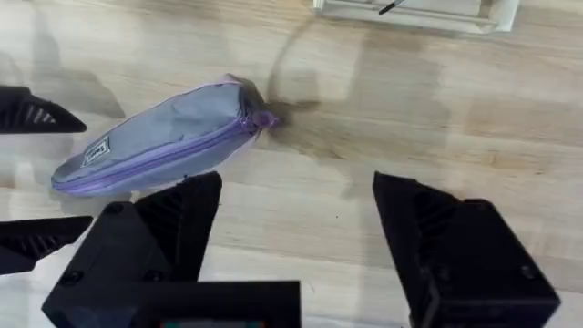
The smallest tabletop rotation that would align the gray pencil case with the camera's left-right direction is 26°.
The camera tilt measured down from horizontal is 73°.
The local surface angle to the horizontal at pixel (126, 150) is 45°.
